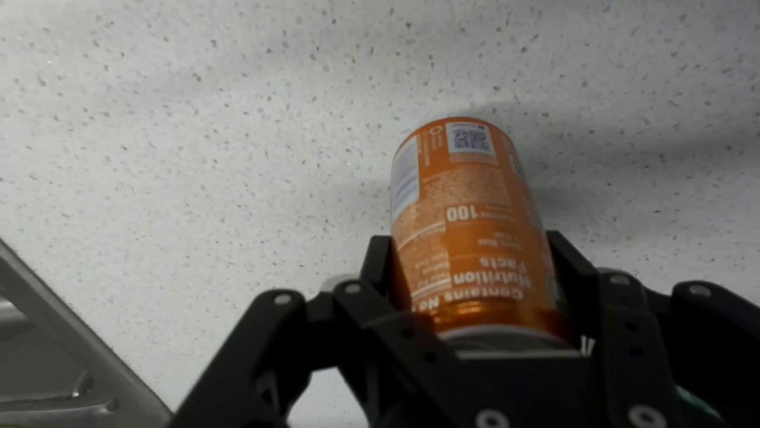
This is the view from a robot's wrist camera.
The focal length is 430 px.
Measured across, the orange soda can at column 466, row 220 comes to 2.0in.
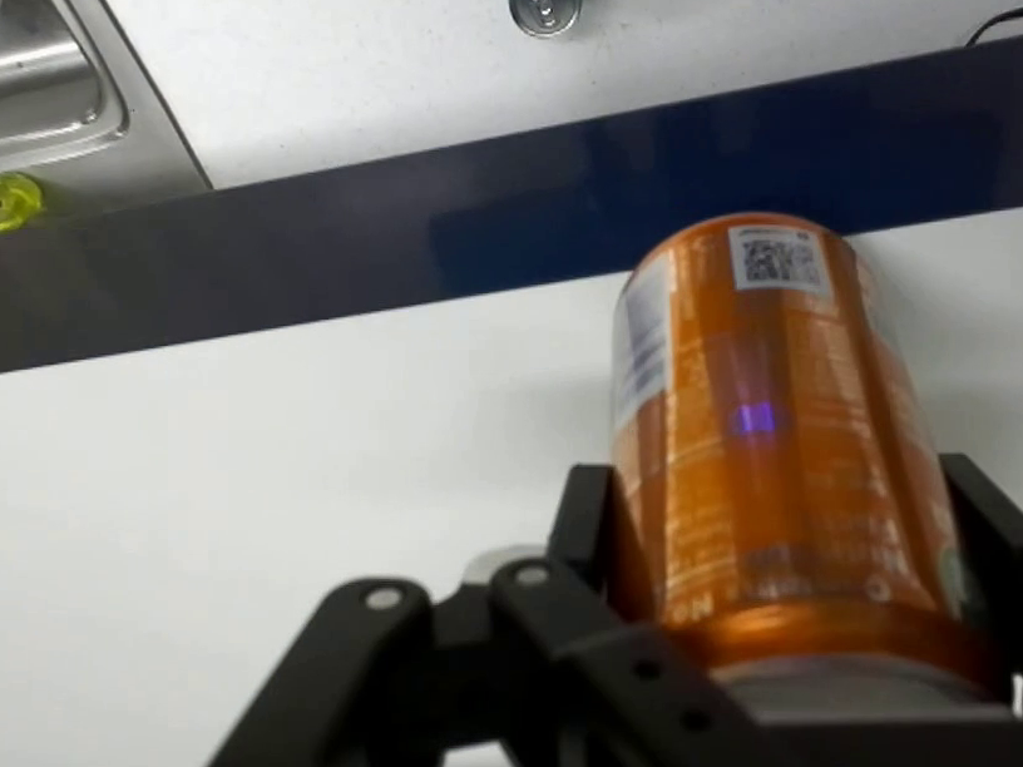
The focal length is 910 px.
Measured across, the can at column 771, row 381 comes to 2.1in.
